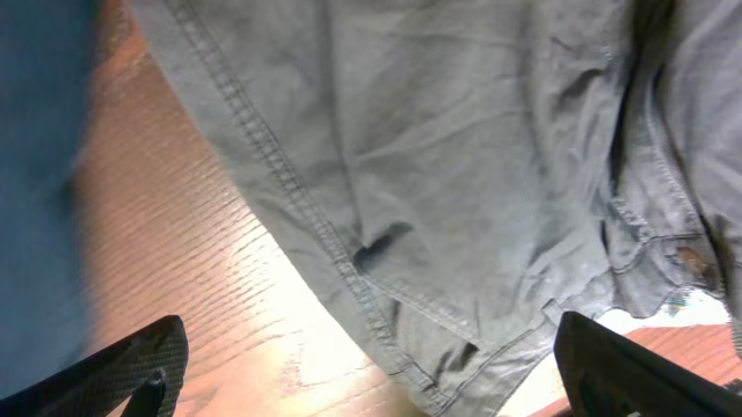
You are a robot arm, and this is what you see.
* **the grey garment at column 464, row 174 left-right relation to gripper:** right
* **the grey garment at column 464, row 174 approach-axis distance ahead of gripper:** 12cm
